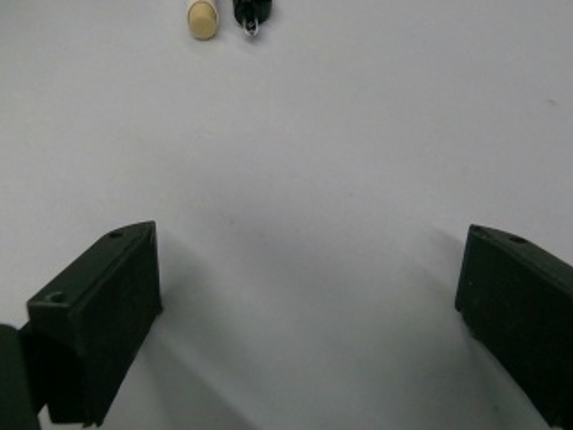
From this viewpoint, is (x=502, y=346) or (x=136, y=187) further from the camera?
(x=136, y=187)

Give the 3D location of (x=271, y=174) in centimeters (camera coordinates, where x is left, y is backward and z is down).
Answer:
(0.5, -12.3, -1.3)

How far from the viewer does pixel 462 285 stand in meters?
0.097

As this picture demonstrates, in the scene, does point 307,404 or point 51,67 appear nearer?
point 307,404

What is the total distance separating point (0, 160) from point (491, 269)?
0.468 feet

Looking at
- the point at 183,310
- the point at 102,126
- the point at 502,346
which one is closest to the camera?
the point at 502,346

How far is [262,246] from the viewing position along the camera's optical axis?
0.111m

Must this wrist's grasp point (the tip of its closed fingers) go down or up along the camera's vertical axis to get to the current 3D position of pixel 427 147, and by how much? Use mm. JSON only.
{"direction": "up", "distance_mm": 29}

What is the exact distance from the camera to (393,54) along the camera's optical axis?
15.2 centimetres

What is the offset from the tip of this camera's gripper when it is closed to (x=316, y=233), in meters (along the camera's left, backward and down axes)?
(-0.005, -0.001, -0.001)

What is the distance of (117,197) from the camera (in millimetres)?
116

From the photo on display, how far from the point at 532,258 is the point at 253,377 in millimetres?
65

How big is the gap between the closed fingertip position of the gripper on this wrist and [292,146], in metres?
0.033

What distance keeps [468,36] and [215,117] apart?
10.8 centimetres

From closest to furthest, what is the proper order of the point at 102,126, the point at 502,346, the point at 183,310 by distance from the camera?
1. the point at 502,346
2. the point at 183,310
3. the point at 102,126

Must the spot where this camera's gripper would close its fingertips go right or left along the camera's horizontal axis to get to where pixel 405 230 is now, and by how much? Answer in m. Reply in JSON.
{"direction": "right", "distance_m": 0.031}

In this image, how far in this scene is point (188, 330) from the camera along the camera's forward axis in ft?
0.323

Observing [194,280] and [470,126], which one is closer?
[194,280]

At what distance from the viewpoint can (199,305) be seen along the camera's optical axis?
0.102 m

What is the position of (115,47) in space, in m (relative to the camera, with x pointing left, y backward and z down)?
(0.067, -0.149, -0.066)

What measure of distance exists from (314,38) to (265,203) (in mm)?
78

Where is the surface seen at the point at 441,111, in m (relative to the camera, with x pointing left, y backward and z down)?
(-0.054, -0.139, -0.036)

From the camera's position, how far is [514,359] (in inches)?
2.83

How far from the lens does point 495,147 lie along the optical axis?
132 mm

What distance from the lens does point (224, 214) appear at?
11.5cm

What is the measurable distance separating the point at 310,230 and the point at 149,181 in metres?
0.052

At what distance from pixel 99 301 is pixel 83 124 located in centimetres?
9.2
